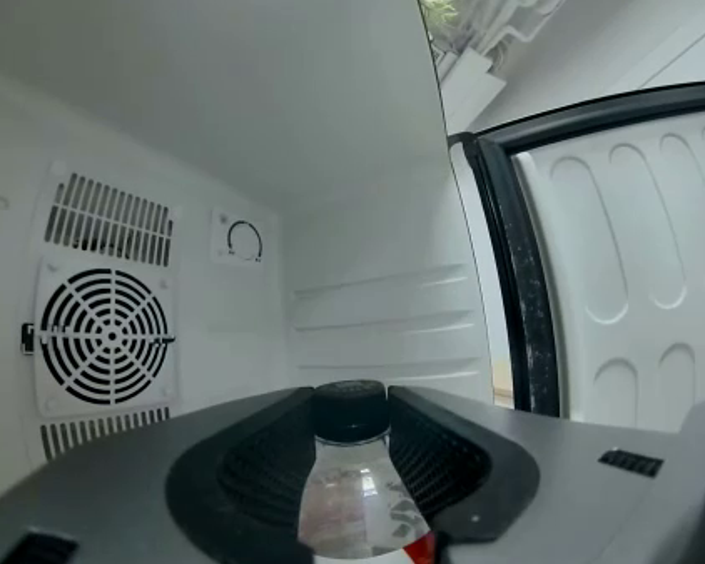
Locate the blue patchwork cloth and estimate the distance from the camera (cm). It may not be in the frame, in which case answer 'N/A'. N/A
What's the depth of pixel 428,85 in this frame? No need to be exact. 13 centimetres.
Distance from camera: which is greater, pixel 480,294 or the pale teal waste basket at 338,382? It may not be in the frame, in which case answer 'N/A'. N/A
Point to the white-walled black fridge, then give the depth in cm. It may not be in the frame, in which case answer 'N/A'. 371,321, 23 centimetres
